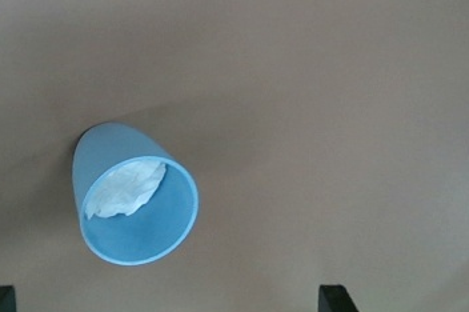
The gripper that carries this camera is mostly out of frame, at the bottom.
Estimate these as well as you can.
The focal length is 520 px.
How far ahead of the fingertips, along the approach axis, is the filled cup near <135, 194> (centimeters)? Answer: approximately 22.1cm
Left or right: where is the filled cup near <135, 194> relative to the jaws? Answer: left
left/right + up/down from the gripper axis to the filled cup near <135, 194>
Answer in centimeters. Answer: left: 3.9cm; down: 2.6cm
